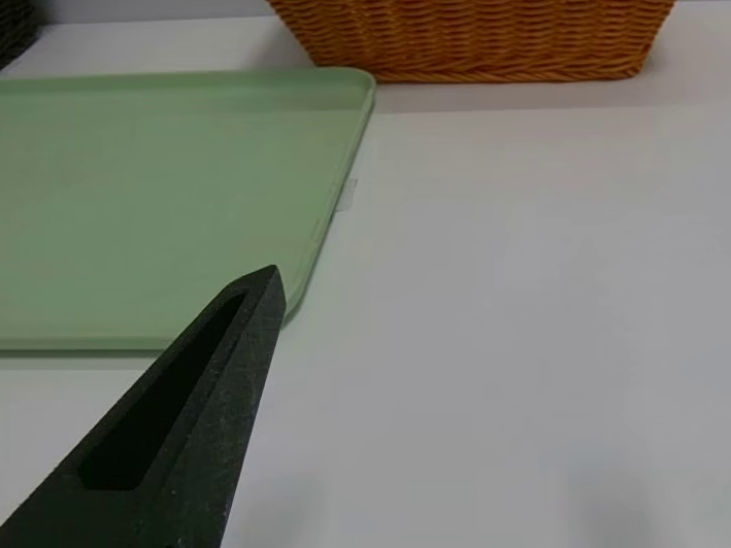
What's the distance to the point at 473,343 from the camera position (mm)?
264 mm.
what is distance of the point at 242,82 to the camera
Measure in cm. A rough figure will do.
49 cm.
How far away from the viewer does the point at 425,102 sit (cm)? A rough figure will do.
45 cm.
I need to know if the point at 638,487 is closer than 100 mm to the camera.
No.
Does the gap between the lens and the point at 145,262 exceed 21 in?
No.
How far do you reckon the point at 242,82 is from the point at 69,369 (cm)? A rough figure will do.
27 cm.
